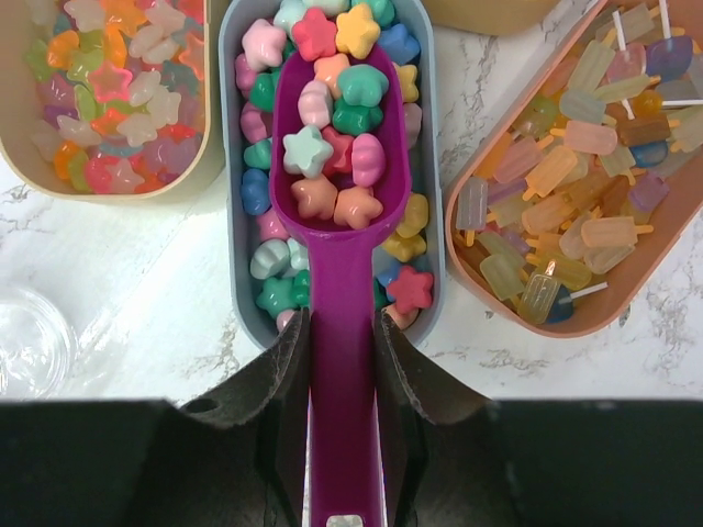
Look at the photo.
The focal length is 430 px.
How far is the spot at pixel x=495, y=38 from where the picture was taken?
About 24.6 cm.
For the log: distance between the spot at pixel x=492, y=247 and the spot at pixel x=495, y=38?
About 12.4 cm.
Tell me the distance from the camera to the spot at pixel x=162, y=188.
About 22.1 cm.
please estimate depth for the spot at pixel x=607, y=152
About 23.0 cm.
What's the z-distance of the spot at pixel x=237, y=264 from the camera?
About 20.6 cm.
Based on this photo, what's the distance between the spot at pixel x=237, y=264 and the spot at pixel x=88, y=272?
About 10.4 cm.
